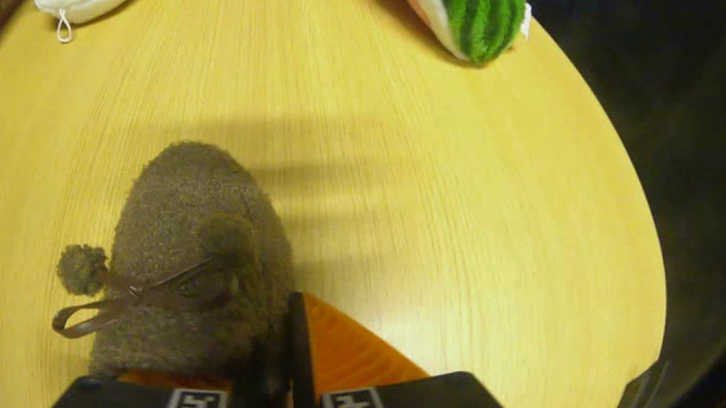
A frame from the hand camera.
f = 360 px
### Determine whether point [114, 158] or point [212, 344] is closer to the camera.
The nearer one is point [212, 344].

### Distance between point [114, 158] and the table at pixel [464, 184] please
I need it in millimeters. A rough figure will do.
Just about 236 millimeters.

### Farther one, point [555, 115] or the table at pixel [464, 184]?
Point [555, 115] is further away.

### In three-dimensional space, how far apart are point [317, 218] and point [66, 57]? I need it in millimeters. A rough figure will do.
That's roughly 304 millimeters.

